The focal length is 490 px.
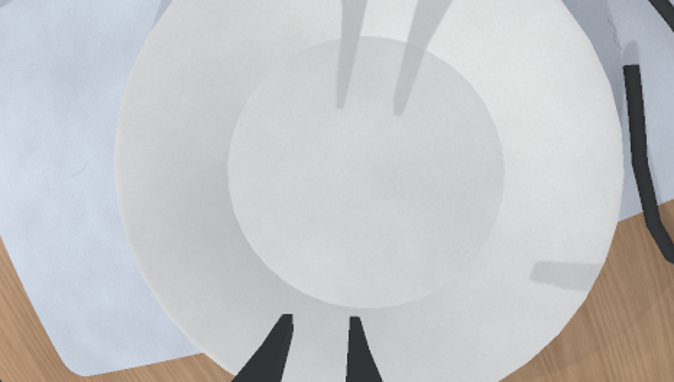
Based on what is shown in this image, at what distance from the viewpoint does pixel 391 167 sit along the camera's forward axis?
15.7 centimetres

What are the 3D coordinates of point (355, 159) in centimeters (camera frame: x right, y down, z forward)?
(0.6, -1.0, 15.8)

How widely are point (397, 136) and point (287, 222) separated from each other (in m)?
0.047

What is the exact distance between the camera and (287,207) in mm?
165

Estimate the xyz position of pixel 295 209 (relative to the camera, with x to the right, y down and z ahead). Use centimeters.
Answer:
(-1.4, 0.6, 16.4)

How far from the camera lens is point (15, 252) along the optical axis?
0.191m

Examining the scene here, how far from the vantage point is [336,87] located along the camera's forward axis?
0.504ft

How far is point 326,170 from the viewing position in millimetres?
160

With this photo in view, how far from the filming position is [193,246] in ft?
0.538

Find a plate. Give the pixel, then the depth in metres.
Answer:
(369, 158), 0.158 metres

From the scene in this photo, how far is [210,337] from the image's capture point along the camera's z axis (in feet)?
0.539

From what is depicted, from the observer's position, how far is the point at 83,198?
0.179 meters

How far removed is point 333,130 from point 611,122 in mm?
87
